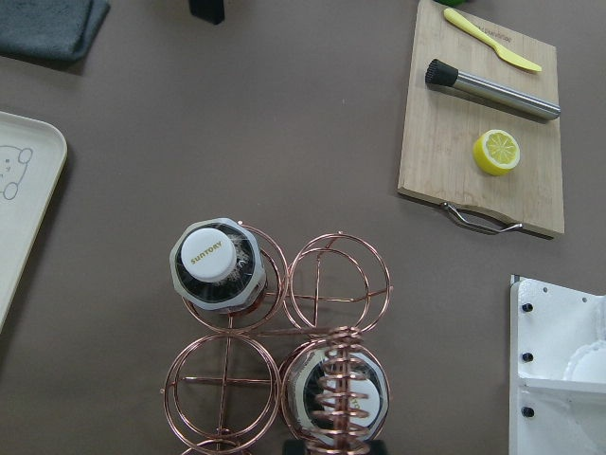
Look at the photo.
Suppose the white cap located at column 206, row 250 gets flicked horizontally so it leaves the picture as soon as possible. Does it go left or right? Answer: Left
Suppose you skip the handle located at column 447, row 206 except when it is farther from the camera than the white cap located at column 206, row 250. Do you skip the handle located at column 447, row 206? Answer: No
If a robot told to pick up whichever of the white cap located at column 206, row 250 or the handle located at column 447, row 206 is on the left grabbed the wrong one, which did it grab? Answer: The handle
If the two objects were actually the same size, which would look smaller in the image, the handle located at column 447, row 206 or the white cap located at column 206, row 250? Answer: The handle
